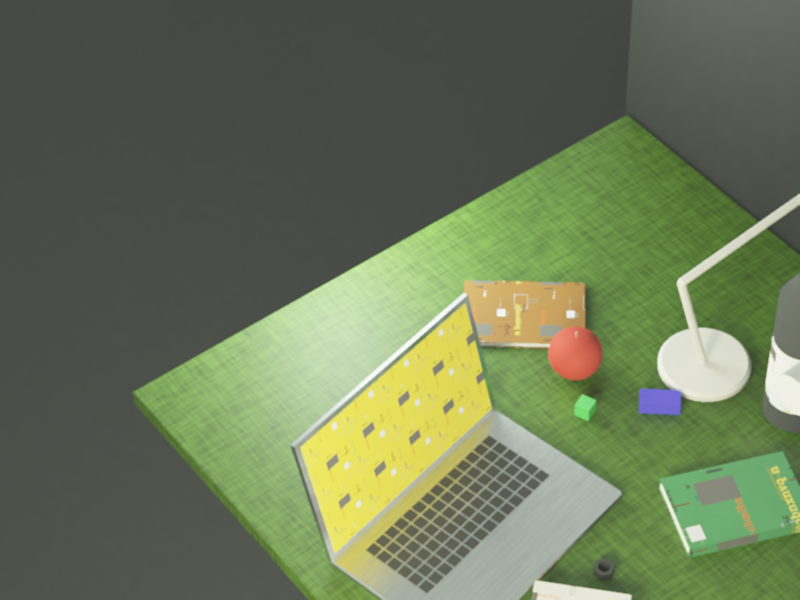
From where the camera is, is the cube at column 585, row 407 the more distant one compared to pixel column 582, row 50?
No

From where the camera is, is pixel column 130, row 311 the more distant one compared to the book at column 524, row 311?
Yes

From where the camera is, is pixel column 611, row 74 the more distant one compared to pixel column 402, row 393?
Yes

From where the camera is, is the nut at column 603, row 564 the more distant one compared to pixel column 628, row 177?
No

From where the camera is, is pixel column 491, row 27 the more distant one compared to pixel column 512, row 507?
Yes

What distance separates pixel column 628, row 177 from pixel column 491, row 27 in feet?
Best guess: 5.4 ft.

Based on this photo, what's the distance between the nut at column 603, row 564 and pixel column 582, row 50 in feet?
I'd say 7.3 ft.

